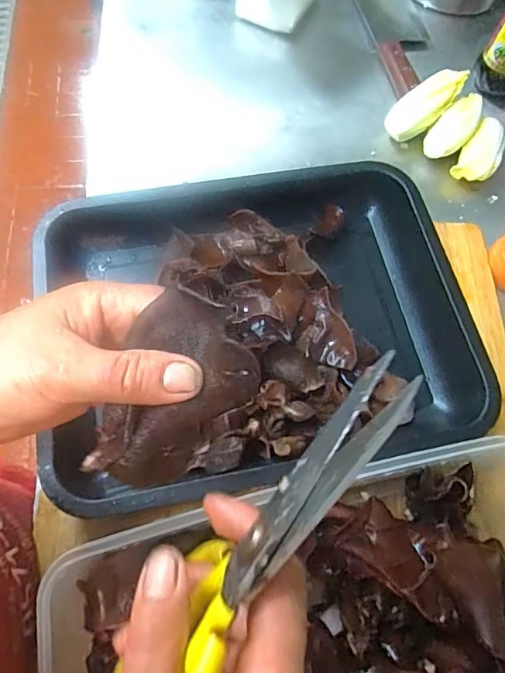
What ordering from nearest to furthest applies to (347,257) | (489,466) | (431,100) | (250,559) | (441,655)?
(250,559), (441,655), (489,466), (347,257), (431,100)

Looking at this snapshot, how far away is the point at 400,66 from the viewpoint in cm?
59.3

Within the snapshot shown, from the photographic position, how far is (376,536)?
1.185 ft

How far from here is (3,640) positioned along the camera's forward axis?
0.866 ft

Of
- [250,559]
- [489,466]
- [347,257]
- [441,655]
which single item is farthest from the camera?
[347,257]

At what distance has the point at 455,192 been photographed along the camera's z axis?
56.1 centimetres

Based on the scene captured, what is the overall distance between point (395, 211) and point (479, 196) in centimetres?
15.6

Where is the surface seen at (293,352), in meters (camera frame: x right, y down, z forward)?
(0.034, 0.011, 0.412)

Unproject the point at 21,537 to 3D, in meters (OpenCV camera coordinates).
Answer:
(-0.166, 0.142, 0.356)

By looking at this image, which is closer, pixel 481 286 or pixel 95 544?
pixel 95 544

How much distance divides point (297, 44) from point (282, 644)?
2.198 feet

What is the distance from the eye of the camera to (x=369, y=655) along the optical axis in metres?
0.357

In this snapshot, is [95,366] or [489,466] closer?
[95,366]

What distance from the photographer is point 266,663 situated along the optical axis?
0.187m

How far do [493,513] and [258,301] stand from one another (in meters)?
0.250

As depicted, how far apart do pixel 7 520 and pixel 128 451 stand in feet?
0.672

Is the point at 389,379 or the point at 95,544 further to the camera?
the point at 389,379

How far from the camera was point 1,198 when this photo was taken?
53.86 inches

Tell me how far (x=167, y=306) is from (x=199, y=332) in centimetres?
1.8

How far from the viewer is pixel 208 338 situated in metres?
0.211

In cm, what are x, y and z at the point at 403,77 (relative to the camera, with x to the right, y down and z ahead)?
(19.3, -33.4, 58.8)

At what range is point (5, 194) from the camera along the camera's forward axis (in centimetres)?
136.8

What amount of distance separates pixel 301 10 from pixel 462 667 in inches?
28.00
